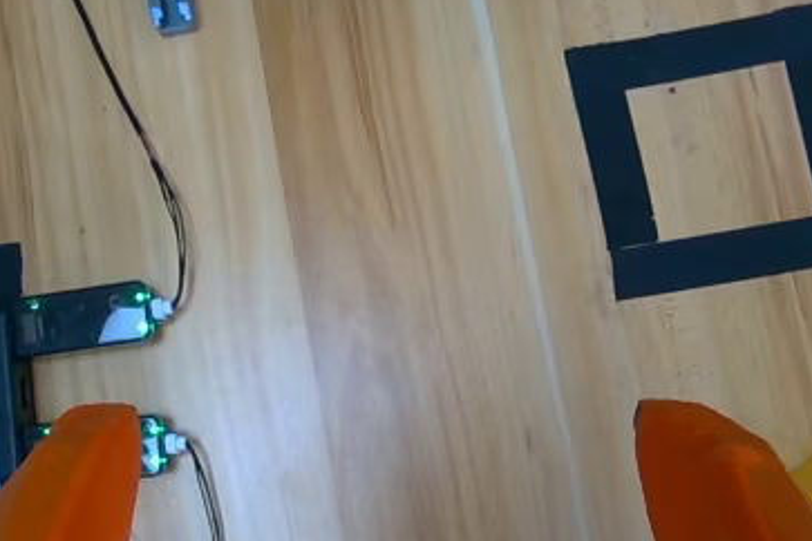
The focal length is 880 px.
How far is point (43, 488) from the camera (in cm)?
11.7
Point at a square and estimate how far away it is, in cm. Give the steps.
Position in the image: (795, 39)
Edges: (700, 27), (747, 278)
Size in pixels = √((747 − 700)² + (278 − 27)²) = 255 px
Physical size ≈ 10.0 cm
Distance from the camera = focal length × physical size ÷ size in pixels = 880 × 10.0 ÷ 255 = 34.5 cm
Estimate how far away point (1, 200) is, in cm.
35.3
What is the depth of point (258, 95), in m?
0.350
